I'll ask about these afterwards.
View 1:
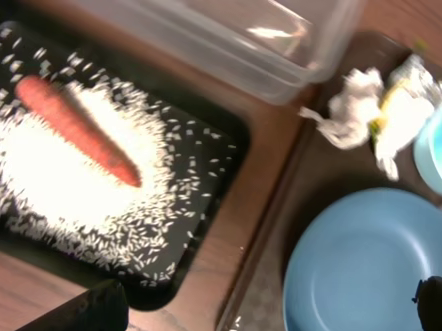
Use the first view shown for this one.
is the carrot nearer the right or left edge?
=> left
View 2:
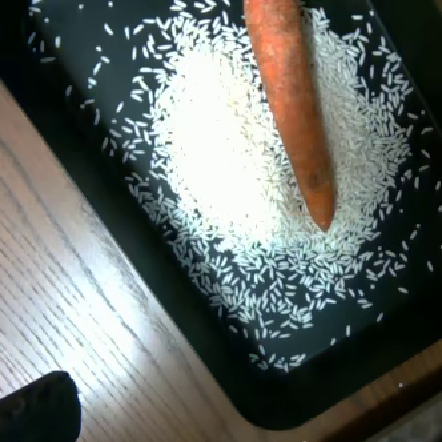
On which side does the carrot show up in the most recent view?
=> right
